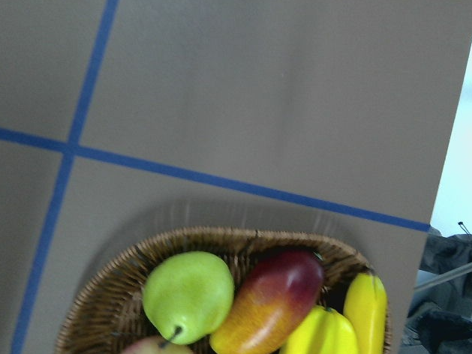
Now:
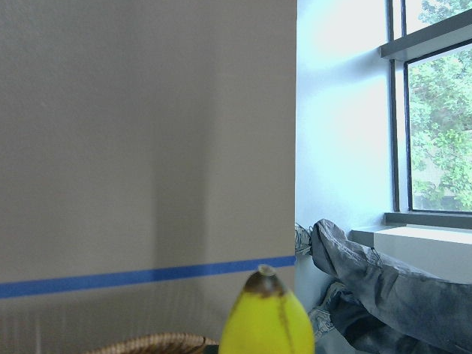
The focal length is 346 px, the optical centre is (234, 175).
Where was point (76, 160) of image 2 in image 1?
[291, 111]
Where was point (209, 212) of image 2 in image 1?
[369, 170]
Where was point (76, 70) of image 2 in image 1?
[303, 50]
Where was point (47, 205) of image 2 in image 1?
[269, 137]
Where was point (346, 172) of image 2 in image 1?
[469, 194]
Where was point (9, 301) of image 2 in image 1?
[237, 192]
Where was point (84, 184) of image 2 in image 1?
[292, 129]
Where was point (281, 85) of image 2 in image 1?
[446, 81]
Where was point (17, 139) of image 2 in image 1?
[261, 91]
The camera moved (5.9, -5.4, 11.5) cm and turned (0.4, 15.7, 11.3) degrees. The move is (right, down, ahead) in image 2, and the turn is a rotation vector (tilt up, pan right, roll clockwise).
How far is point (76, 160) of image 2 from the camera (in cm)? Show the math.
In image 1: (291, 111)
Lens distortion: small
Without the rotation = (291, 111) rotated by (-0.4, -15.7, -11.3) degrees = (183, 113)
Disparity in x = 183 − 76 = 107 px
Pixels from centre = 183 − 234 = -51 px
Depth = (focal length × move right − pixels from centre × move ahead) ÷ disparity = (346 × 5.9 − (-51) × 11.5) ÷ 107 = (2041.4 − (-586.5)) ÷ 107 = 2627.9 ÷ 107 = 24.6 cm
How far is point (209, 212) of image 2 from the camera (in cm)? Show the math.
In image 1: (369, 170)
Lens distortion: small
Without the rotation = (369, 170) rotated by (-0.4, -15.7, -11.3) degrees = (265, 157)
Disparity in x = 265 − 209 = 56 px
Pixels from centre = 265 − 234 = 31 px
Depth = (focal length × move right − pixels from centre × move ahead) ÷ disparity = (346 × 5.9 − 31 × 11.5) ÷ 56 = (2041.4 − 356.5) ÷ 56 = 1684.9 ÷ 56 = 30.1 cm
